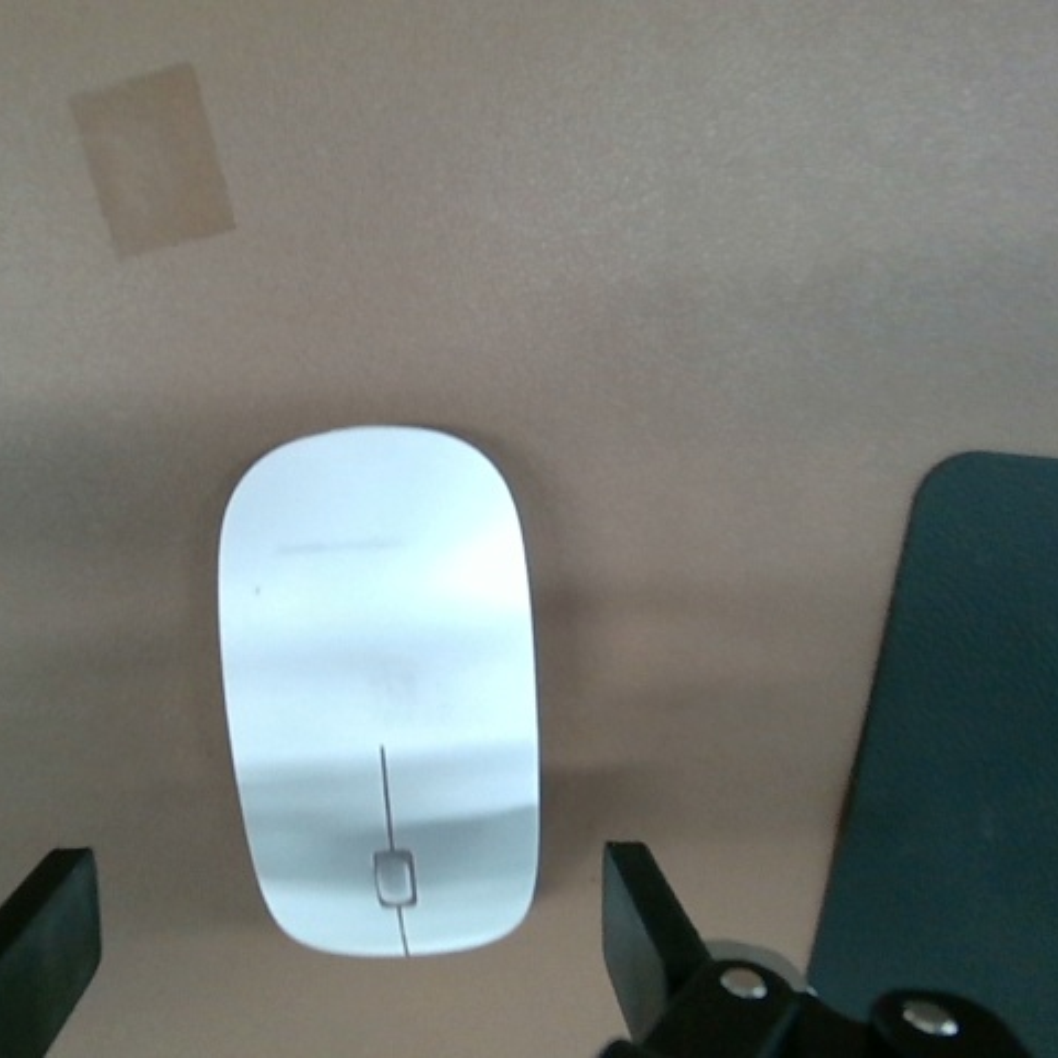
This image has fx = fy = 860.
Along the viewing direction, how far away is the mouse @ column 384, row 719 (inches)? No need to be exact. approx. 6 inches
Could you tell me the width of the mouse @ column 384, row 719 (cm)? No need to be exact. approx. 6 centimeters
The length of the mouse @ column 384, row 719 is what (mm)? approx. 107 millimeters
